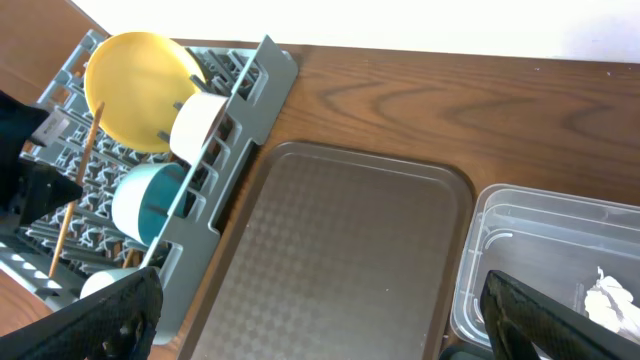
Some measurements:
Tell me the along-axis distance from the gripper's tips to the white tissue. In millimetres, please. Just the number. 142
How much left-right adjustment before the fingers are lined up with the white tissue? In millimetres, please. right: 261
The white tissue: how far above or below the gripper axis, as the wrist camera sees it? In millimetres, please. down: 154
